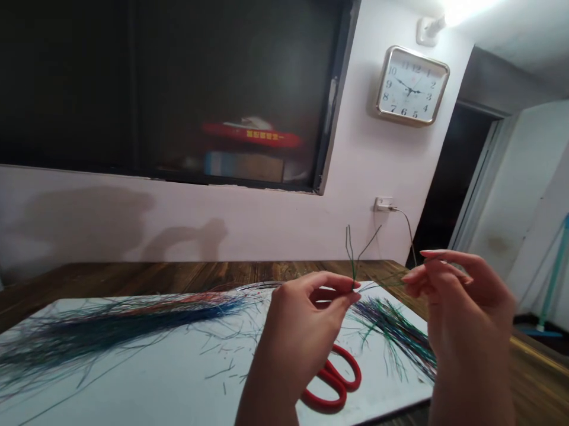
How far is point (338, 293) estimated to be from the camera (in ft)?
0.60

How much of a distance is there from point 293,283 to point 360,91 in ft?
2.84

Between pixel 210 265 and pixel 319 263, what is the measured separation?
41.0 centimetres

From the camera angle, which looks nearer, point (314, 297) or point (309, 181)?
point (314, 297)

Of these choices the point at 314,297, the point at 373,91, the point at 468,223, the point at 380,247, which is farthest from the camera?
the point at 468,223

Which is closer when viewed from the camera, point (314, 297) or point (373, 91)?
point (314, 297)

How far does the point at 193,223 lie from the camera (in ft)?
2.35

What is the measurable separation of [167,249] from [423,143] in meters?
1.14

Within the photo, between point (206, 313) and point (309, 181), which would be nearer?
point (206, 313)

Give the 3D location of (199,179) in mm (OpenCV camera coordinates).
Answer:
(-289, -154, 714)

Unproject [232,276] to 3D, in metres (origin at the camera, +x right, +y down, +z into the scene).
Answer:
(-0.164, 0.275, 0.640)

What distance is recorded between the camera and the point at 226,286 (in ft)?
1.83

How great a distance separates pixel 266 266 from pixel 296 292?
24.22 inches

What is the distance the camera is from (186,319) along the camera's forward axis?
1.363 feet

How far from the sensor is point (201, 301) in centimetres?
46.4

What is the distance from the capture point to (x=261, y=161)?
0.73m

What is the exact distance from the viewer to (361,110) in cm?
66.4

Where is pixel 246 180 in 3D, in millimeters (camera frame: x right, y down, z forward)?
(-136, -162, 743)

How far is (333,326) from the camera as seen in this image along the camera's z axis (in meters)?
0.14

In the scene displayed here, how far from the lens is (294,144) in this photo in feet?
2.40

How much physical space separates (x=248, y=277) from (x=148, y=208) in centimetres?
44.1

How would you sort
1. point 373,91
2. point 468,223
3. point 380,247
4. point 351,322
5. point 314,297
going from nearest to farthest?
point 314,297, point 351,322, point 373,91, point 380,247, point 468,223

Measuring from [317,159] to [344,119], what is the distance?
207mm
